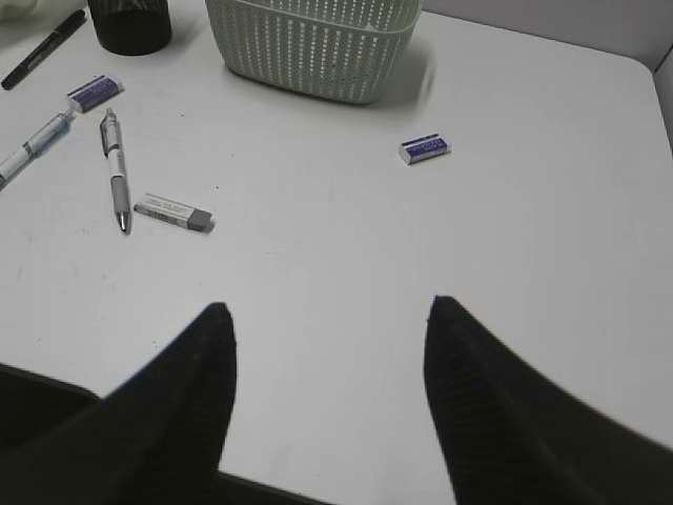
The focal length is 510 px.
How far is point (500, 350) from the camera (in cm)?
9.4
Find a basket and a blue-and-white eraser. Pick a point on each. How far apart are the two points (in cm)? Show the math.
Basket: at (334, 49), depth: about 46.5 cm
Blue-and-white eraser: at (431, 146), depth: about 48.2 cm
Offset in the image plane: about 12.3 cm
Depth offset = 48.2 - 46.5 = 1.7 cm
Distance = sqrt(offset in the image plane^2 + depth offset^2) = sqrt(12.3^2 + 1.7^2) = 12.4 cm
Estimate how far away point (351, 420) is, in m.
0.328
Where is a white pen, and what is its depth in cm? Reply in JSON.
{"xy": [110, 134], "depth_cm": 46.0}
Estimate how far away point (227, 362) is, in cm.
11.0
